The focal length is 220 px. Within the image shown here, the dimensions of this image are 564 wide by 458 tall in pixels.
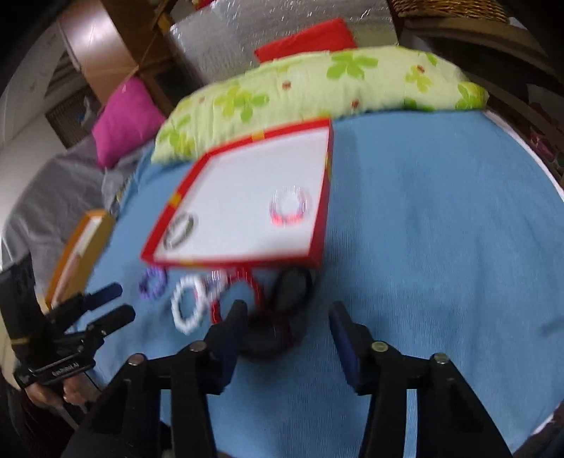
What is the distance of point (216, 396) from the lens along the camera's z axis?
155 mm

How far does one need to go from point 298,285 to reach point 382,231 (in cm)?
9.3

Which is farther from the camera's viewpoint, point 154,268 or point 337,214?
point 154,268

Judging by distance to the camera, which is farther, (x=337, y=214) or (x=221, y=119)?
(x=221, y=119)

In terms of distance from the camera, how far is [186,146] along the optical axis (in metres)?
0.439

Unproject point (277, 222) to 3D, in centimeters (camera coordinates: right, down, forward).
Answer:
(-0.9, -2.8, 23.7)

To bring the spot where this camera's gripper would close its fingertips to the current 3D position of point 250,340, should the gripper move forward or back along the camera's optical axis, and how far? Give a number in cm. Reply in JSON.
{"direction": "forward", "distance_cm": 4.7}

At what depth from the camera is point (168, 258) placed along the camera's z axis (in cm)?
28.4

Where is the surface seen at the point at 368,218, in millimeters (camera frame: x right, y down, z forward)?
(82, -29, 202)

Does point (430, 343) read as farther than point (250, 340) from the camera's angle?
No

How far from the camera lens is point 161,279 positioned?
0.259 metres

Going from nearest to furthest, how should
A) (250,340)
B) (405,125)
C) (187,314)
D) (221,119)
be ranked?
(250,340) < (187,314) < (405,125) < (221,119)

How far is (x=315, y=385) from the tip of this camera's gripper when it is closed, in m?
0.070

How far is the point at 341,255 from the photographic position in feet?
0.620

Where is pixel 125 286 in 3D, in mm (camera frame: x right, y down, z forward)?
(-283, 67, 300)

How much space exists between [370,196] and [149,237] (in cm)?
31.6

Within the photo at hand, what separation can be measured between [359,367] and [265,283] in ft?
0.462

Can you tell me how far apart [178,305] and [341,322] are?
201mm

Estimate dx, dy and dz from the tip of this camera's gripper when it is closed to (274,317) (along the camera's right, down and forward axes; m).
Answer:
(-0.011, 0.023, 0.049)

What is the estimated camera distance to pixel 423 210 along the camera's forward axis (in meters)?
0.185

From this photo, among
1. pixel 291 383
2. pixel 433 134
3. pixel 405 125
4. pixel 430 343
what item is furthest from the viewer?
pixel 405 125

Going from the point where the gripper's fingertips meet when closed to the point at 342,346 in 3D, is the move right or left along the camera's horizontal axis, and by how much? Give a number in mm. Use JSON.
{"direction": "right", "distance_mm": 25}

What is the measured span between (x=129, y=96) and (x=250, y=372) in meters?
1.059

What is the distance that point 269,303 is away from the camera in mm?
187

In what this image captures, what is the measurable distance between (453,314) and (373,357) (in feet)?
0.352

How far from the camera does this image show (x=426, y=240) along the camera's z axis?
0.548 ft

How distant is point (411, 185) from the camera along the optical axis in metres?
0.208
